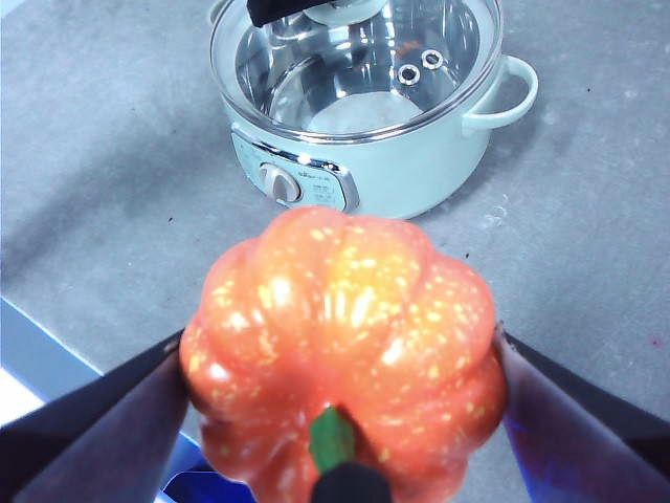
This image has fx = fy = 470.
Question: If the lid were put where the orange pumpkin is and the orange pumpkin where the lid is, would the orange pumpkin be moving away from the camera?
Answer: yes

Question: Would the orange pumpkin need a longer hook than the lid to pull it in to the camera?
Answer: no

